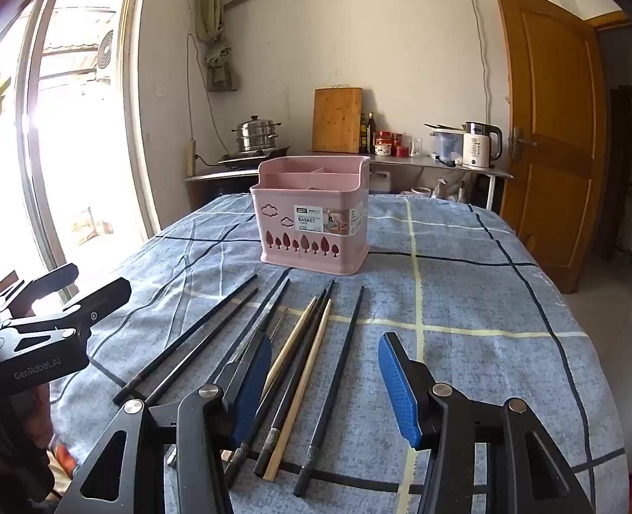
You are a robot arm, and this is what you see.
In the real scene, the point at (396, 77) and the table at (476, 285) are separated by 158.4 centimeters, point to point.
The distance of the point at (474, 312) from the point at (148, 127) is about 161.2 centimeters.
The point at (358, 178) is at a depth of 32.1 centimeters.
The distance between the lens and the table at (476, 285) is 28.9 centimeters.
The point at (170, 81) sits 114.9 centimeters from the camera.
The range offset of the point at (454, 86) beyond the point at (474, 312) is 99.0 centimeters.
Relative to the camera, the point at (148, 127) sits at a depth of 112.4 centimeters.
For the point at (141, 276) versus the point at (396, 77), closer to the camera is the point at (141, 276).
